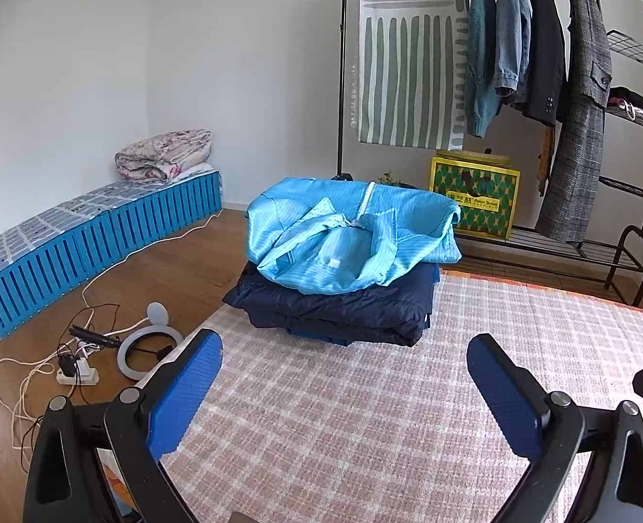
The pink plaid rug at (389, 427) lies at roughly 31.6 centimetres from the camera.
The distance between the lens and the wooden floor at (159, 283) is 123.7 centimetres.
From the camera's viewpoint, the closer of the point at (345, 412) and the light blue jacket at (355, 230) is the point at (345, 412).
The distance between the lens and the point at (108, 177) is 198.0 centimetres.
The depth of the point at (185, 306) is 108.5 centimetres.
